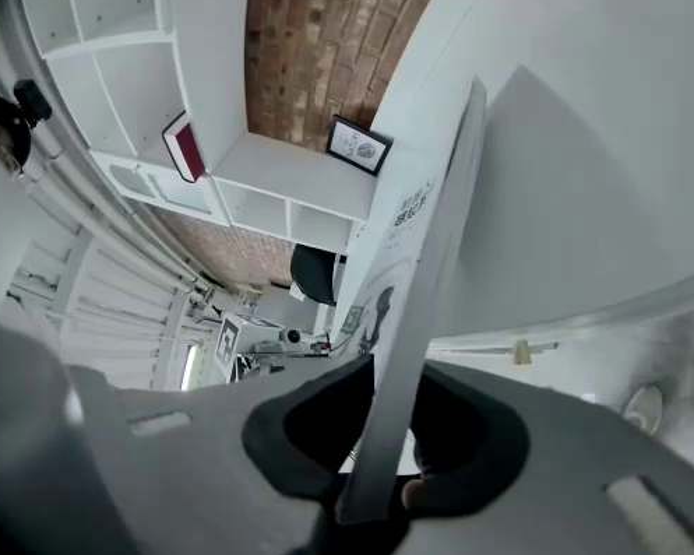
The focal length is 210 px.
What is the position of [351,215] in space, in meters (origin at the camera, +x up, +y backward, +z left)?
(0.185, -0.624, -0.010)

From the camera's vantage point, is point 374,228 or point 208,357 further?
point 208,357

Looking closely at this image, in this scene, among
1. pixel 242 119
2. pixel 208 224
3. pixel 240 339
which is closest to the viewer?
pixel 240 339

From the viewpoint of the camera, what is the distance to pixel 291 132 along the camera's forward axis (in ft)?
2.278

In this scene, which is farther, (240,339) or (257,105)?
(257,105)

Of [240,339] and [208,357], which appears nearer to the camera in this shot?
[240,339]

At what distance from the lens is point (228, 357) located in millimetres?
228

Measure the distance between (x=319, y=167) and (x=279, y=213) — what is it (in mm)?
299

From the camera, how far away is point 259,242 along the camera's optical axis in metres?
1.746

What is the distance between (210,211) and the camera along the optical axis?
2.511 feet

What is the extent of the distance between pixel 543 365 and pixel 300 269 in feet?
3.425

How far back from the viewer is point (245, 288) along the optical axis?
3.444m

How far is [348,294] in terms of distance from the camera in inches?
26.18

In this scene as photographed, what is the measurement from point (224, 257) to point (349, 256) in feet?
6.866

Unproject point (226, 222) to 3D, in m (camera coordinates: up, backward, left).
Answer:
(0.206, -0.800, 0.486)

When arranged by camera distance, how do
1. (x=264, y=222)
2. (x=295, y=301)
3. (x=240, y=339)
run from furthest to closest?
(x=295, y=301), (x=264, y=222), (x=240, y=339)

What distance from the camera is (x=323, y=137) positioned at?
2.278 feet

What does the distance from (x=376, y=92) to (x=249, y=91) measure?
0.437m

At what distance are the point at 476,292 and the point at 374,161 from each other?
25.48 inches

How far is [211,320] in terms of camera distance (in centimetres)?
379.6

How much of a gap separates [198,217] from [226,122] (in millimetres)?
432

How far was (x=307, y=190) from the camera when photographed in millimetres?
617

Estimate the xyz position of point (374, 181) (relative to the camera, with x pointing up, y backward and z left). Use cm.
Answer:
(33.6, -68.9, -9.0)
